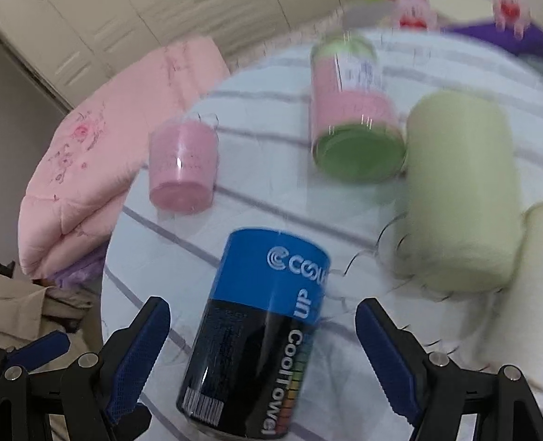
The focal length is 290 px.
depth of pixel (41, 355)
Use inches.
It's roughly 5.4 in from the lens.
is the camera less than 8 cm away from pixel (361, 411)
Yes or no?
no
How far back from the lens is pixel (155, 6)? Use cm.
About 127.5 cm.
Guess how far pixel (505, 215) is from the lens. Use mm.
It's about 109 mm away.
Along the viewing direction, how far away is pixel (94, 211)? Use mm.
I'd estimate 751 mm.
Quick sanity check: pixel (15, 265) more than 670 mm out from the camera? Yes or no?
yes
